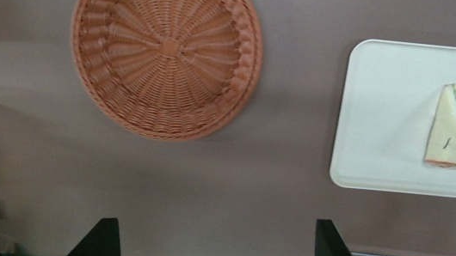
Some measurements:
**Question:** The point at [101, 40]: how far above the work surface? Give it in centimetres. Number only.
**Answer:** 1.9

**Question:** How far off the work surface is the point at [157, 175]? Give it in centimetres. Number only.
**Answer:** 0.0

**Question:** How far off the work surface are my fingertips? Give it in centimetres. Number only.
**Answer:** 42.2

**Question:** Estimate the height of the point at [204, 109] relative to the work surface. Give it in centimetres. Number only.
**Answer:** 2.1

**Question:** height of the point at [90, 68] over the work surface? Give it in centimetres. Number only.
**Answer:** 4.2

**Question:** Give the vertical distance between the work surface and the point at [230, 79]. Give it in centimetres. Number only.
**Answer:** 1.7

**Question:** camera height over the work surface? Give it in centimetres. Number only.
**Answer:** 56.3

